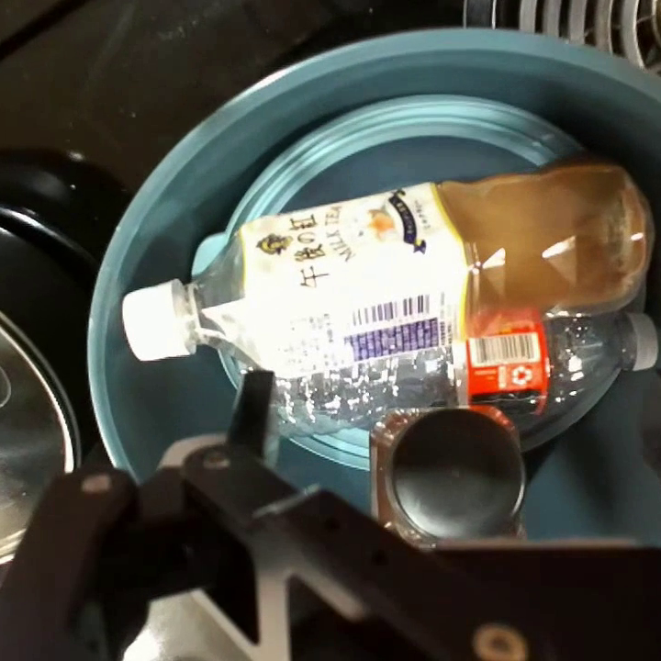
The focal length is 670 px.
Set the gripper width for the white label at (356, 272): how wide is it? Answer in a sentence.
=> A grasp on the white label at (356, 272) requires a jaw opening of about 8.9 centimetres.
In this picture, how far from the camera is the red label at (507, 338)? Answer in a sentence.
=> The distance between the lens and the red label at (507, 338) is 30.7 centimetres.
Is the red label at (507, 338) more than 1.5 centimetres in width? (yes/no)
=> Yes
